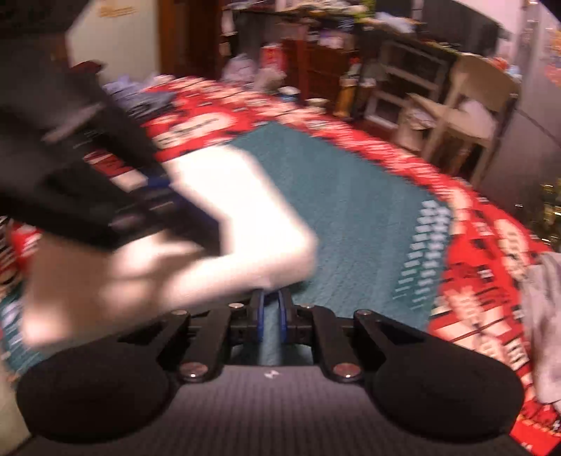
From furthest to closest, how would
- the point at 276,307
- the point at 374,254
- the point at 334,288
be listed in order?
the point at 374,254
the point at 334,288
the point at 276,307

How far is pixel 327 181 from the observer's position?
28.5 cm

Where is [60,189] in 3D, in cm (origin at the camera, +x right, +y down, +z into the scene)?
(-7.3, -1.4, 6.8)

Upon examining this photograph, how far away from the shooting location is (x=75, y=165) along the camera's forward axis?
0.075 m

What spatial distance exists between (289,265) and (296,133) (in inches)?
9.94

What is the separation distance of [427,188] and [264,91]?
1818 mm

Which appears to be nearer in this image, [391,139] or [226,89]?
[226,89]

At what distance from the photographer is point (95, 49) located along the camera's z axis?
100.4cm

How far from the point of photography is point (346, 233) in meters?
0.233

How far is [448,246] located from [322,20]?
5.994 ft

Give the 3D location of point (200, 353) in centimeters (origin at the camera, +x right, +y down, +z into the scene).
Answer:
(-1.9, 3.3, 6.2)

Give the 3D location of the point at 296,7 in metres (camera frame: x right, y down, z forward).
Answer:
(0.180, -1.562, 1.317)

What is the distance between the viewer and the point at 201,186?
19.5 cm

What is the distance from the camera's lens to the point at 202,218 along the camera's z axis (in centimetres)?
13.3

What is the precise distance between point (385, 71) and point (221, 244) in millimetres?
1888

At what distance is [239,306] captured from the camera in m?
0.106

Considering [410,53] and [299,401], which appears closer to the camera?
[299,401]

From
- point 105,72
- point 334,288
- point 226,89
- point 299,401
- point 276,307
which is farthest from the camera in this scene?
point 105,72

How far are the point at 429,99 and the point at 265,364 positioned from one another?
6.318 ft

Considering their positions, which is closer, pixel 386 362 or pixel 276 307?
pixel 386 362

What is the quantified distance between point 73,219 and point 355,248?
0.684 ft

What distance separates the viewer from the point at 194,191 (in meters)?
0.191

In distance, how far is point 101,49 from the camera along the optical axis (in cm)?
103.9
